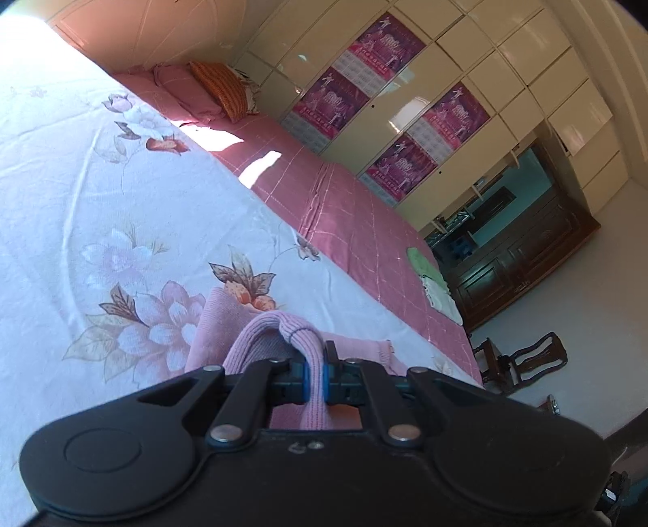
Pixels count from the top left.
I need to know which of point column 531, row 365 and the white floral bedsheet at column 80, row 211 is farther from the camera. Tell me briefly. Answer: Looks like point column 531, row 365.
